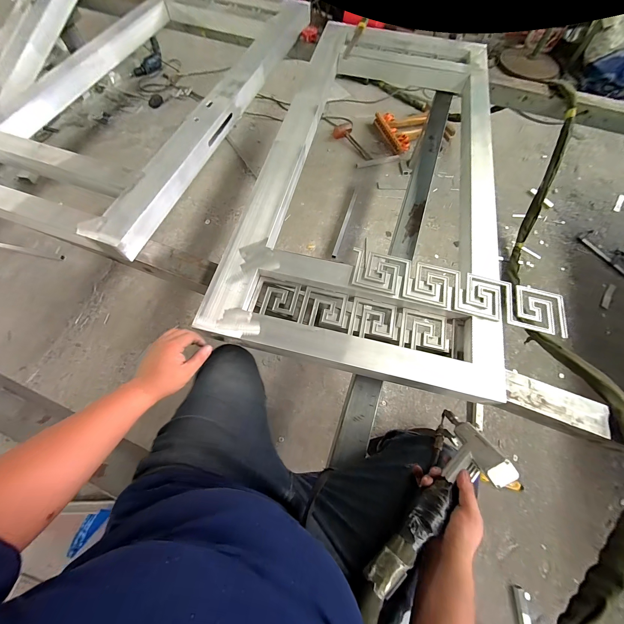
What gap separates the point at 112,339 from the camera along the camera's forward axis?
3.664 feet

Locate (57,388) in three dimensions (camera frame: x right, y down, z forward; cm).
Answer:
(-97.0, 29.1, 101.6)

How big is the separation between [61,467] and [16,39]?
2355mm

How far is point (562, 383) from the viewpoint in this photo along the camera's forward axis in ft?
3.531

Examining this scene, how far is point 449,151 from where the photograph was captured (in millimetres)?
1639

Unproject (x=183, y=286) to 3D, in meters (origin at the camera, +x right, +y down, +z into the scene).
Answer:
(-0.572, -0.113, 1.186)

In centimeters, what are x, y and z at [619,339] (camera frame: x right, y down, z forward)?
(136.8, 12.1, 118.9)

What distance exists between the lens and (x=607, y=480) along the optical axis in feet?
3.128

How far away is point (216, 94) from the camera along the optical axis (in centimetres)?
101.0

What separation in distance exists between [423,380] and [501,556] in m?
0.783

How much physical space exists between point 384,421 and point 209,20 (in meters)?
2.021

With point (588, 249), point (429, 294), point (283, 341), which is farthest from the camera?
point (588, 249)

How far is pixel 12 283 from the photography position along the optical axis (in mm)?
1204

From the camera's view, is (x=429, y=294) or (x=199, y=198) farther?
(x=199, y=198)

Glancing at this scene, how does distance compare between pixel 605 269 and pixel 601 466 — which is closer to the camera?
pixel 601 466

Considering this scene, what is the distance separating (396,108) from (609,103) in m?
1.092

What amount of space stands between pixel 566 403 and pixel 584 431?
0.218 ft

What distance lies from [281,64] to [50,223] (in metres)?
2.067

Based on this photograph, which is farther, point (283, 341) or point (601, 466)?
point (601, 466)

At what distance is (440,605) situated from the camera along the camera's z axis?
0.349m

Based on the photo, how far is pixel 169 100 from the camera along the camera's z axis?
1.855m

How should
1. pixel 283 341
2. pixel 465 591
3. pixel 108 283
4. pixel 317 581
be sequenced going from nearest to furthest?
pixel 317 581 → pixel 465 591 → pixel 283 341 → pixel 108 283

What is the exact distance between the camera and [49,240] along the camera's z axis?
1.293 meters
